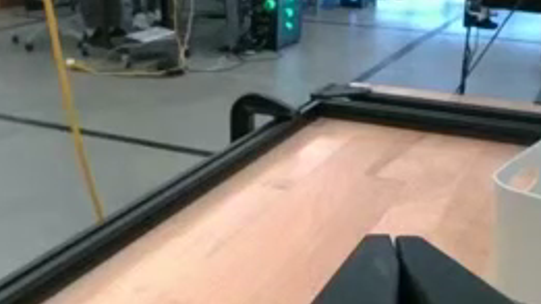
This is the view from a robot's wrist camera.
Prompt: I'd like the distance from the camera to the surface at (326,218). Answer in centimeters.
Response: 57.5 centimeters

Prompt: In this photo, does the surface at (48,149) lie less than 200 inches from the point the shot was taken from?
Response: yes

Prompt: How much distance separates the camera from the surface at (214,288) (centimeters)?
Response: 47.6 centimeters

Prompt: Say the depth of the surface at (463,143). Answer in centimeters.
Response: 75.0 centimeters

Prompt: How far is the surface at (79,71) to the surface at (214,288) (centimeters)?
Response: 387.6 centimeters

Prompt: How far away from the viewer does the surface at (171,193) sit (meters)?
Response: 0.596 meters

